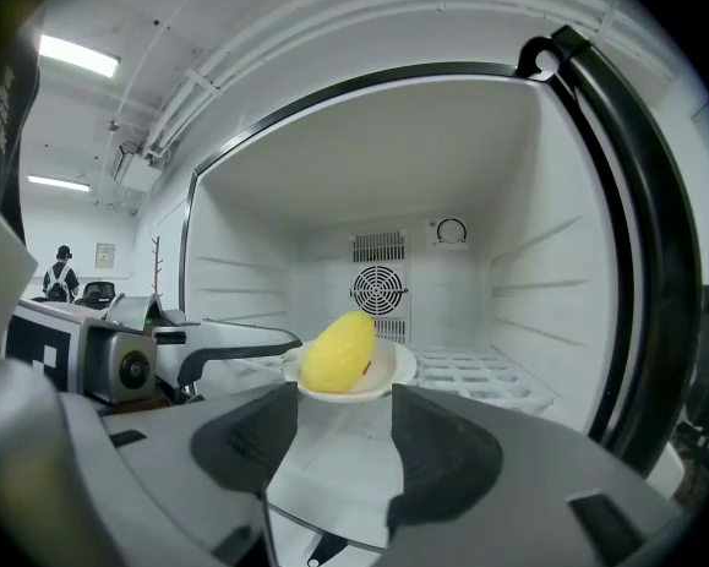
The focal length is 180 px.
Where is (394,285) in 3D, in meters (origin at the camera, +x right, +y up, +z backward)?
(0.065, -0.004, -0.293)

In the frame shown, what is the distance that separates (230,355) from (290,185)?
0.212 m

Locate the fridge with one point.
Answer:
(544,284)

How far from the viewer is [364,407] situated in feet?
1.004

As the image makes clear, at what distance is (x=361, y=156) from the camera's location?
175 mm

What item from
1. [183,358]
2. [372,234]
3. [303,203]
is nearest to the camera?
[183,358]

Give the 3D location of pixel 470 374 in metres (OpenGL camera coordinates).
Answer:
(0.117, -0.088, -0.157)

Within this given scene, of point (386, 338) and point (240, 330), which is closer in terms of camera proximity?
point (240, 330)

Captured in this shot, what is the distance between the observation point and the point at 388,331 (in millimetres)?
297

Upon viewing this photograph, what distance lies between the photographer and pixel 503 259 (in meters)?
0.196

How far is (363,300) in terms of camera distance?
1.016 feet

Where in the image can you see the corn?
(338, 352)

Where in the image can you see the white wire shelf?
(483, 372)

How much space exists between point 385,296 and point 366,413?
0.723ft

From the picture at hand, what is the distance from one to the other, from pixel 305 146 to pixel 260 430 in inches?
8.86

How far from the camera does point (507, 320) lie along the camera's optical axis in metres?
0.187

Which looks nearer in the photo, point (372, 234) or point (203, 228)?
point (203, 228)

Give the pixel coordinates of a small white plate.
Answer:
(399, 367)

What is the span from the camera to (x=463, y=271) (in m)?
0.264

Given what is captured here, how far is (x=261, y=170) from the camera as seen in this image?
0.603 ft

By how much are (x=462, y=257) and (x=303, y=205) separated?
0.851 feet
